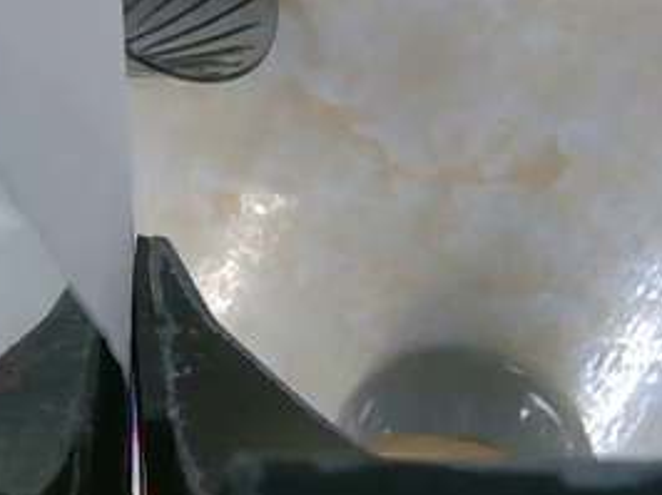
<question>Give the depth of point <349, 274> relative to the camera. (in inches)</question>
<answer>14.6 in</answer>
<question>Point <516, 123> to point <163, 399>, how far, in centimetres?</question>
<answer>28.5 cm</answer>
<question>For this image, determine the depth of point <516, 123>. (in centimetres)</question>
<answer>35.5 cm</answer>
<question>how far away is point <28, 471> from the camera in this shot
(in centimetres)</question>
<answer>6.7 cm</answer>
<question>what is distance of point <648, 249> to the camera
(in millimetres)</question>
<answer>357 mm</answer>
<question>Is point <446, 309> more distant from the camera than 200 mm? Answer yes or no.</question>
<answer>yes</answer>
